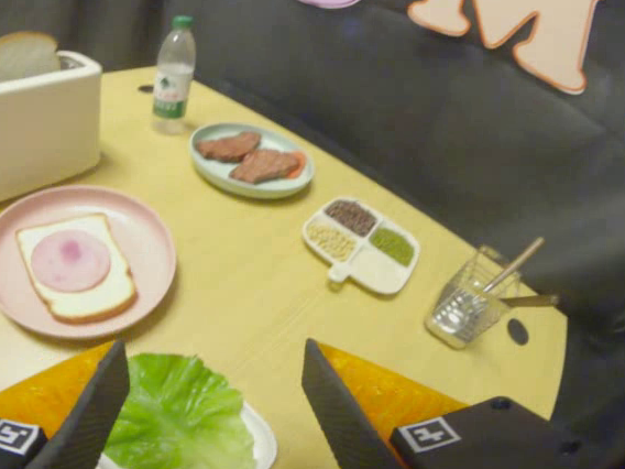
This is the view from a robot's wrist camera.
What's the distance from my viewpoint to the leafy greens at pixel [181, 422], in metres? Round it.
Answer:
Roughly 0.23 metres.
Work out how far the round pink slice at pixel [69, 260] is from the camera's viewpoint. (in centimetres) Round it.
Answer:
I'd estimate 29 centimetres.
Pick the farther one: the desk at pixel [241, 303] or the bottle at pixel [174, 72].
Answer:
That would be the bottle.
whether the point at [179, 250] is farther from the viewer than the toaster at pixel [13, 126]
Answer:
yes
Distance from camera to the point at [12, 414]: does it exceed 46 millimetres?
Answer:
yes
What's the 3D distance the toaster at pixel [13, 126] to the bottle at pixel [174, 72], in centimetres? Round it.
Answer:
About 28 centimetres, straight-line.
